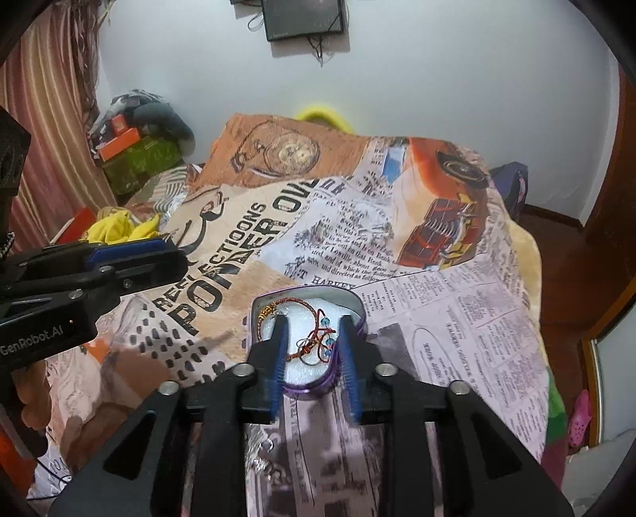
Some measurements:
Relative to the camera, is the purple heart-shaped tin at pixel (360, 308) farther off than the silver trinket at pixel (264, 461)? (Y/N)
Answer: Y
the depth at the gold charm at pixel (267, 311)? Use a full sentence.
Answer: In camera coordinates, the gold charm at pixel (267, 311) has a depth of 21.9 centimetres.
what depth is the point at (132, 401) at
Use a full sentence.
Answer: From where the picture was taken, the point at (132, 401) is about 14.1 centimetres away.
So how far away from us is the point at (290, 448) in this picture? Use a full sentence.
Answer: In this image, the depth of the point at (290, 448) is roughly 14.3 centimetres.
